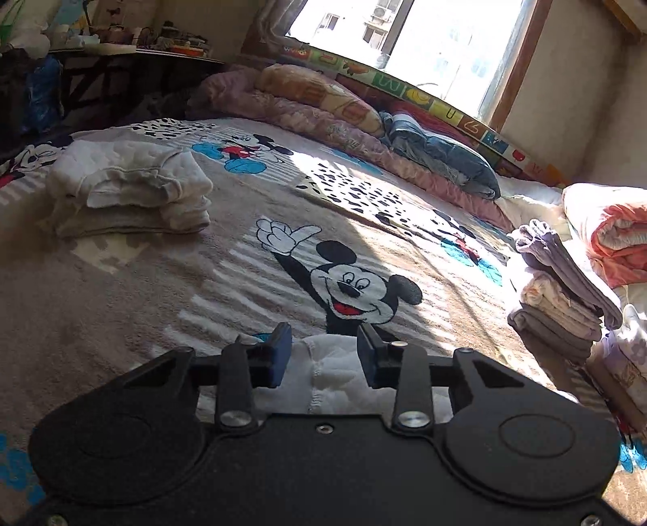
how much farther is the point at [143, 144] compared to the point at [97, 318]
(Unit: cm) Answer: Roughly 13.8 centimetres
how much farther is the point at [421, 76] compared to the point at [314, 126]
(Unit: cm) Answer: Roughly 32.2 centimetres
Which has the larger distance to the camera, the point at [315, 360] or the point at [542, 95]? Answer: The point at [542, 95]
what is distance of the point at [374, 149] to the camera
(Unit: cm) Answer: Roughly 109.5 centimetres
How far is the point at [314, 126] to the point at [542, 95] in cm? Answer: Roughly 142.2 centimetres
